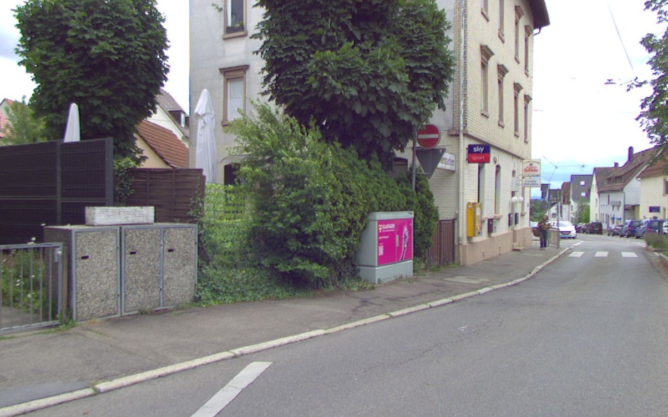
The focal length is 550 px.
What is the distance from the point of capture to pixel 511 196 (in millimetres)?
24471

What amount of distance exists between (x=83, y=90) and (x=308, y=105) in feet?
29.5

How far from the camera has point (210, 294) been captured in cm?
877

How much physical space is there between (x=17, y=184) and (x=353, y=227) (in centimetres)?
671

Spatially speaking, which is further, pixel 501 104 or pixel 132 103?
pixel 501 104

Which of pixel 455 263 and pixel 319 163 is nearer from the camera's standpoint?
pixel 319 163

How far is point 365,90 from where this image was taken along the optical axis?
12.0m

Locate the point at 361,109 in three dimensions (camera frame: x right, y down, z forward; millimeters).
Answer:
(601, -2152, 12579)

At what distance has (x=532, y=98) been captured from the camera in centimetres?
2966

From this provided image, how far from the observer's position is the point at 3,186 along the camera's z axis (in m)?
10.4

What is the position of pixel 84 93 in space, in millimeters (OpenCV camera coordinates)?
(-7939, -3509, 16871)

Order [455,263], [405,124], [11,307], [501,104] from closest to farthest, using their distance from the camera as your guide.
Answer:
[11,307] → [405,124] → [455,263] → [501,104]

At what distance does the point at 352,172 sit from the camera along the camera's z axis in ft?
39.1

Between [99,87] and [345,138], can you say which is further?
[99,87]

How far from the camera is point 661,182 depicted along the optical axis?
6432 cm

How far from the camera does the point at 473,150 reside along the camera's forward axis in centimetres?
1734

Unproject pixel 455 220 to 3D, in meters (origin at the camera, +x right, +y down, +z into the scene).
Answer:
(3.64, 0.36, 17.09)

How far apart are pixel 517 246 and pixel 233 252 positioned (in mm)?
18080

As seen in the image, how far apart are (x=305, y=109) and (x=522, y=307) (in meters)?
6.26

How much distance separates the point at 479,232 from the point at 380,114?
6483 millimetres

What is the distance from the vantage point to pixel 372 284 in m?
11.3

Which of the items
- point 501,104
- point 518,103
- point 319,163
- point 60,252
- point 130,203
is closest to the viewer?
point 60,252

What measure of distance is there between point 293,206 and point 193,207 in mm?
1976
